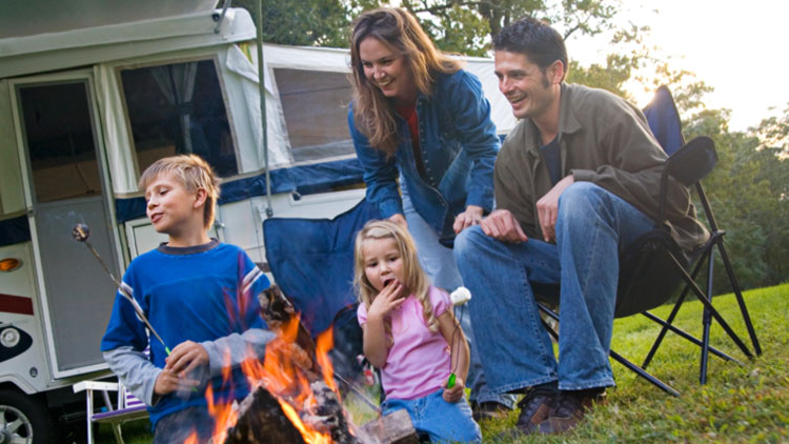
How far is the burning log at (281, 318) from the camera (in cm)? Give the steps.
Opposite edges: (264, 289), (318, 377)
Real size ≈ 36.5 cm
Apparent size = √((318 - 264)² + (377 - 289)²) = 103 px
Focal length ≈ 840 px
Depth = focal length · real size / apparent size = 840 · 36.5 / 103 = 297.7 cm
